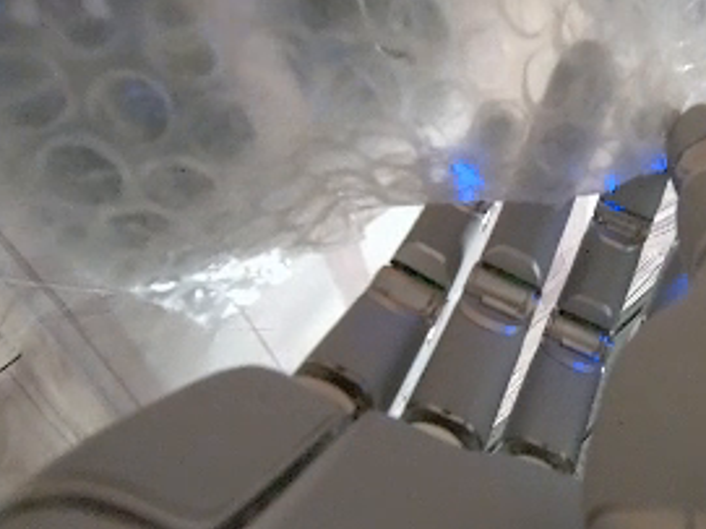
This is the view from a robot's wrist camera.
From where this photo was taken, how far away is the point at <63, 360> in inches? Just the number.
20.5

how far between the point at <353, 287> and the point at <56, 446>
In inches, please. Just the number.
9.9

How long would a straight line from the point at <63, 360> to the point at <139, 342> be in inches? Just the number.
1.9

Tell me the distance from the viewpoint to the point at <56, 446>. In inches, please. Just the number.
21.1

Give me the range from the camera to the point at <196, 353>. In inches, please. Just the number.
21.2

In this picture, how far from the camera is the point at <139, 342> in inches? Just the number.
20.7

